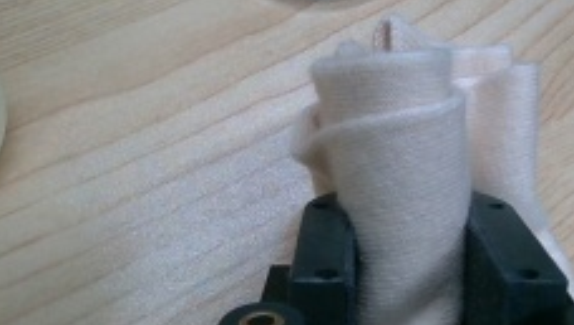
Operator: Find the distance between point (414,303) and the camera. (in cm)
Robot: 8.5 cm from the camera.
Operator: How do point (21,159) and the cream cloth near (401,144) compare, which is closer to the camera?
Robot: The cream cloth near (401,144), by the look of it.
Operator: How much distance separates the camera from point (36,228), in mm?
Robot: Approximately 120 mm.
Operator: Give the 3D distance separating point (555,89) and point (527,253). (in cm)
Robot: Around 9.6 cm, point to point.
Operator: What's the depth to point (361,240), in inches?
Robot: Looks like 3.4 in.
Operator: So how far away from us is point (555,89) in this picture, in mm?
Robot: The camera is 154 mm from point (555,89).
